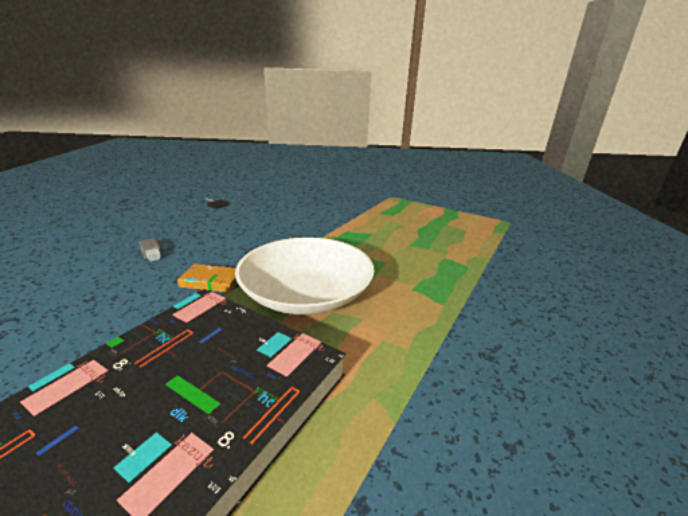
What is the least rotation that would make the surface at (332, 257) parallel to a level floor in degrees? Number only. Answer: 46
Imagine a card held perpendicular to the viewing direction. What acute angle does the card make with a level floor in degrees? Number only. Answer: 62
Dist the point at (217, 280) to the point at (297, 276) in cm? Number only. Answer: 8.0
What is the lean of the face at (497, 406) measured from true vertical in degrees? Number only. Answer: 90
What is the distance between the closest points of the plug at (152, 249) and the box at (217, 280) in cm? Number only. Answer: 5.2
